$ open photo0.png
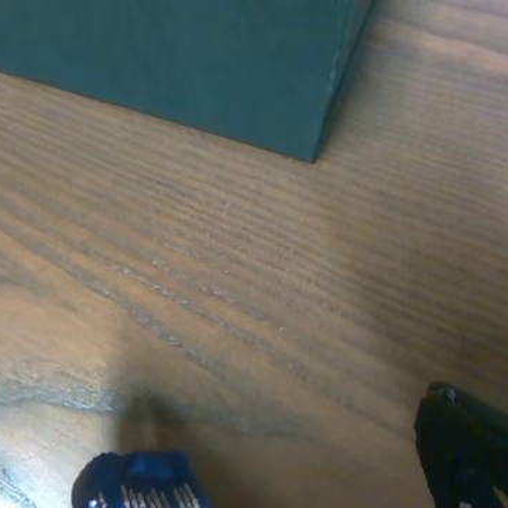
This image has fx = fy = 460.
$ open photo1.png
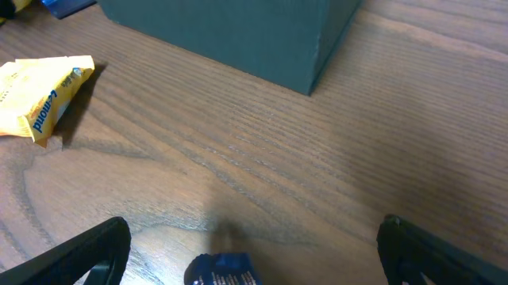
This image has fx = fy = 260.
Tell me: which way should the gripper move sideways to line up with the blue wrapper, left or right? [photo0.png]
left
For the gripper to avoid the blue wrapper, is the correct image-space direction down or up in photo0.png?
up
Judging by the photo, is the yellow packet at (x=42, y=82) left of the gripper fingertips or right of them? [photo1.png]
left
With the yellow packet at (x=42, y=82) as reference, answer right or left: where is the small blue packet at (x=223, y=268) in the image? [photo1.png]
right
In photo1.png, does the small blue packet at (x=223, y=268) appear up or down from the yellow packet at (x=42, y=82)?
down
